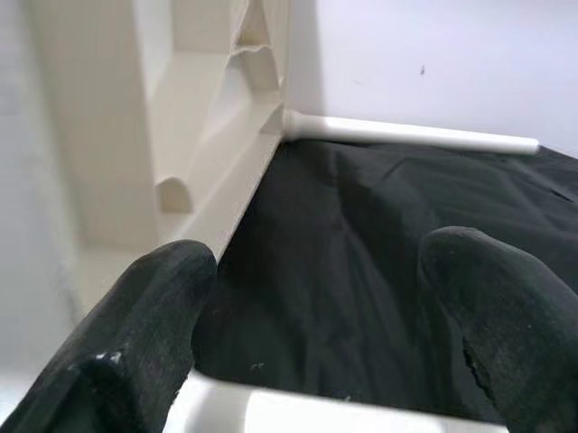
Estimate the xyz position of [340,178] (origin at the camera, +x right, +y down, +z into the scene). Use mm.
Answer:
(63, -41, 446)

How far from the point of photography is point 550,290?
6.4 cm

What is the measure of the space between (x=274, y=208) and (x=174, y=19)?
0.18 m

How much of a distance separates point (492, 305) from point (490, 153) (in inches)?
23.76

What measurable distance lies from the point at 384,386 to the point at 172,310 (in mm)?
128

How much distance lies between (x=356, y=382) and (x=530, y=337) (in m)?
0.12

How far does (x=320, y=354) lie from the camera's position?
183mm

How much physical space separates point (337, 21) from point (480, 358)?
553 millimetres

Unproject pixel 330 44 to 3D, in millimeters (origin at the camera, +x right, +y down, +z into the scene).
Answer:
(61, -250, 545)

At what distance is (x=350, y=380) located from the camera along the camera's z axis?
16.8 cm

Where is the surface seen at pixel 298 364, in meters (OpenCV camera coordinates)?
(0.004, 0.074, 0.176)

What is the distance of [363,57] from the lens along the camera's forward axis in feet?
1.81

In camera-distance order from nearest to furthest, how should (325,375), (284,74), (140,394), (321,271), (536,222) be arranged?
(140,394)
(325,375)
(321,271)
(536,222)
(284,74)

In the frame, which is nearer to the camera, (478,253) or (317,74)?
(478,253)

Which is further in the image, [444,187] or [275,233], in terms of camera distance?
[444,187]

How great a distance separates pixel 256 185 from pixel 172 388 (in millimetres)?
340

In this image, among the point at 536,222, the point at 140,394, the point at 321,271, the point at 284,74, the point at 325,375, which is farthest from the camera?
the point at 284,74

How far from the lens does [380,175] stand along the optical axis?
457mm

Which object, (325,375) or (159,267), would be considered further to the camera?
(325,375)

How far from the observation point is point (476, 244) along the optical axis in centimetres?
8.1

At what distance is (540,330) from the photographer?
0.06 meters

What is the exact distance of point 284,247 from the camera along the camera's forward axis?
0.932 feet

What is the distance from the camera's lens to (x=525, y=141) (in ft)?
1.90
